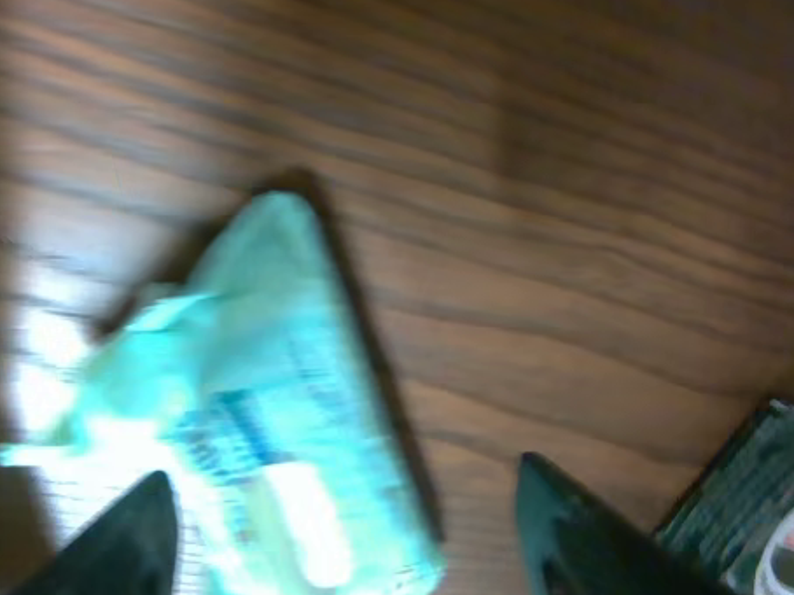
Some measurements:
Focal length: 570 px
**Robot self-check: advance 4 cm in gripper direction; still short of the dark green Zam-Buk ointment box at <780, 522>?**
yep

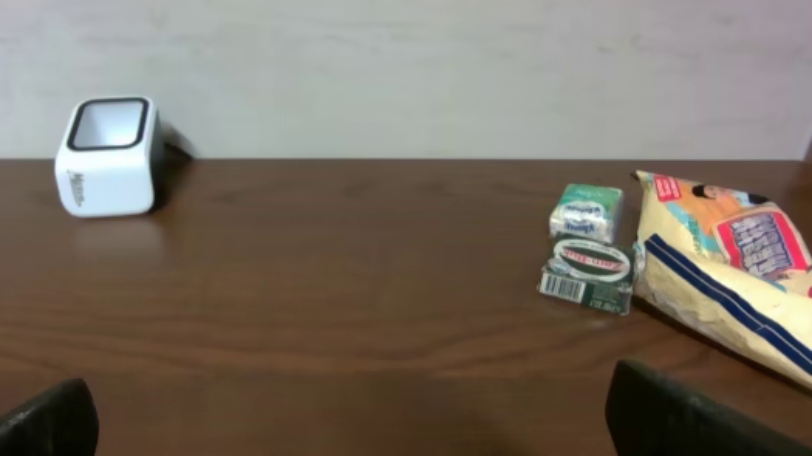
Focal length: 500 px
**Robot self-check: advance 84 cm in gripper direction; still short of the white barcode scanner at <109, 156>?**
nope

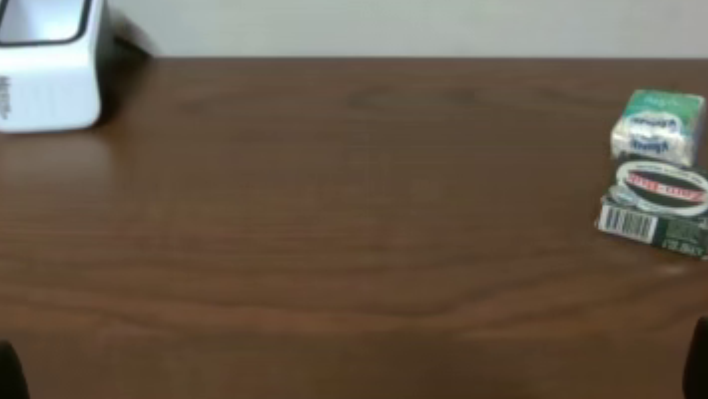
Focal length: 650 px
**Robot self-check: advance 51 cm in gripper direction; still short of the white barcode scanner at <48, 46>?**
nope

